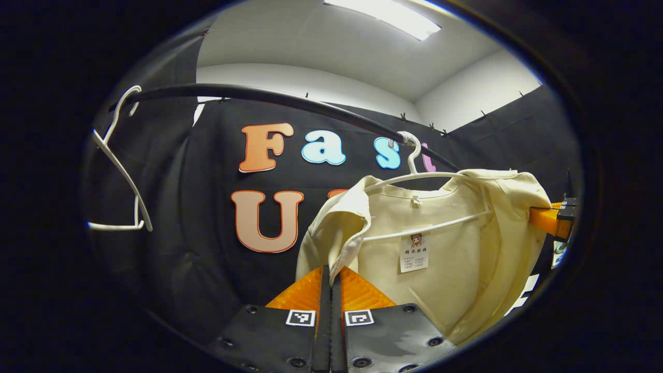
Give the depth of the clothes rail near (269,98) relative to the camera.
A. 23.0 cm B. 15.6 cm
B.
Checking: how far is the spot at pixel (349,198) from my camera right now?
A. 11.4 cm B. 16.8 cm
B.
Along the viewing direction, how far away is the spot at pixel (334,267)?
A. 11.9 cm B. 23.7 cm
A.
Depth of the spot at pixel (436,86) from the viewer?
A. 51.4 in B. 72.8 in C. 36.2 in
B.
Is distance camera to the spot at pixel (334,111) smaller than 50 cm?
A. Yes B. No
A.
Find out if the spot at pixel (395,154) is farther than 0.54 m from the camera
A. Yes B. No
A.
